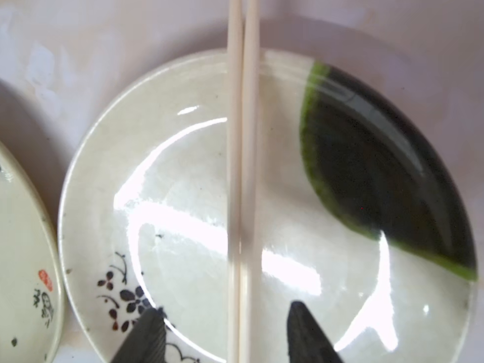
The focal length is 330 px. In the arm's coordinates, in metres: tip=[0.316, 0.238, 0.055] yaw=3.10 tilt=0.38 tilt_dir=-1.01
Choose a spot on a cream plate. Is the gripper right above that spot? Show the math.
Cream plate: at (363, 232)
Spot straight below the gripper: (247, 260)
Gap right in the picture: about 0.042 m
Gap up in the picture: about 0.014 m
Picture right, in the arm's axes = (cos(yaw), sin(yaw)) = (cos(3.10), sin(3.10)) = (-0.999, 0.042)
Picture up, in the arm's axes = (-sin(yaw), cos(yaw)) = (-0.042, -0.999)
Move = gap right * picture right + gap up * picture up = 0.042 * (-0.999, 0.042) + 0.014 * (-0.042, -0.999) = (-0.043, -0.012) m
New position = tip + move = (0.316, 0.238) + (-0.043, -0.012) = (0.273, 0.226) m
Length of the move = sqrt((-0.043)^2 + (-0.012)^2) = 0.045 m
Lined up (within 0.02 m)? 0.045 >= 0.02, so no
